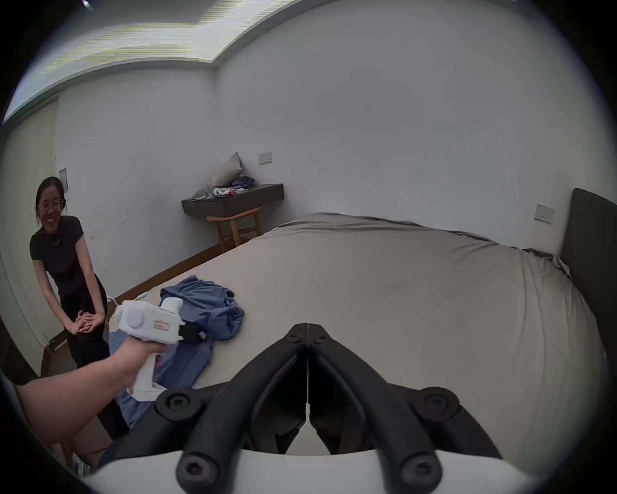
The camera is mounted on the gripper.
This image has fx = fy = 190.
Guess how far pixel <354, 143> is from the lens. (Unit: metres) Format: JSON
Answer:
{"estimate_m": 1.09}
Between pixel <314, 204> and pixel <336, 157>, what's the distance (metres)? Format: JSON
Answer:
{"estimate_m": 0.42}
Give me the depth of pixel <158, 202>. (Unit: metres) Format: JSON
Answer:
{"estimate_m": 1.44}
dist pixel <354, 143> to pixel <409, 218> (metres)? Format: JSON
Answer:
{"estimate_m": 0.61}
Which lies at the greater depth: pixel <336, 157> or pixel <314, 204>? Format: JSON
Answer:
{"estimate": "pixel <314, 204>"}
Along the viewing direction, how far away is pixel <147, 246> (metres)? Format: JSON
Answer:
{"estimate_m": 1.43}
